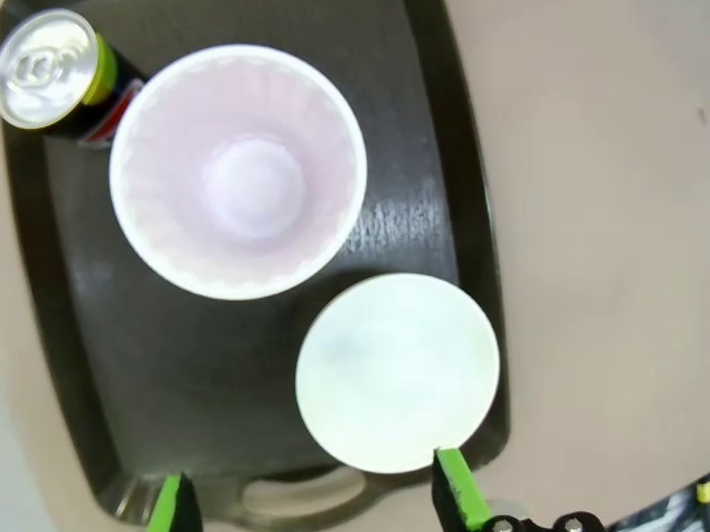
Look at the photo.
To grasp the cup, the gripper must open about 9.8 centimeters.
When the can and the white bowl are compared by distance to the camera, the closer is the can.
